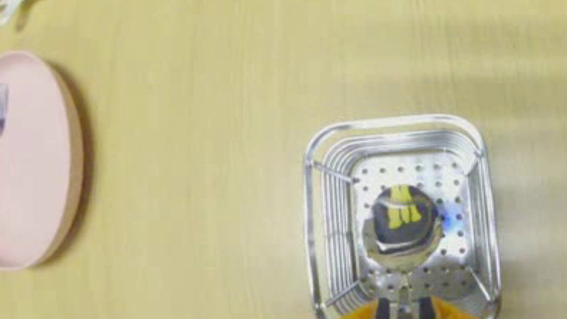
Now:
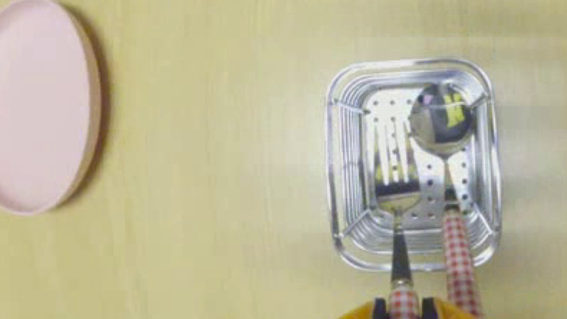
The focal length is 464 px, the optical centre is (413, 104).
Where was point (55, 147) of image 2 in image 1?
[37, 203]
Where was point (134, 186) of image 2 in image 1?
[116, 248]
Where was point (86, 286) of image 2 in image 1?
out of view
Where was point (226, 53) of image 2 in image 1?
[211, 116]
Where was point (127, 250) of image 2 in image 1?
[108, 313]
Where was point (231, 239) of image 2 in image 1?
[215, 307]
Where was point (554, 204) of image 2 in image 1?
[560, 268]
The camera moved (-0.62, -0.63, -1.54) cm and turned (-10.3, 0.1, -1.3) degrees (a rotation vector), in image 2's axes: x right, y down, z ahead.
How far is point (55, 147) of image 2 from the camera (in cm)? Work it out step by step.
Same point in image 1: (37, 203)
Lens distortion: too large to triangulate
Estimated depth ≈ 30.1 cm
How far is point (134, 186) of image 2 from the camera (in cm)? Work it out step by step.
Same point in image 1: (116, 248)
Lens distortion: too large to triangulate
Estimated depth ≈ 30.1 cm
